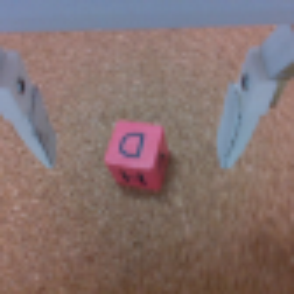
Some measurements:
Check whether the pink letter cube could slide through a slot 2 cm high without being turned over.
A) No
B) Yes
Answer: A
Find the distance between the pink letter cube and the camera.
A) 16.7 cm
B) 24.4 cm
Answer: B
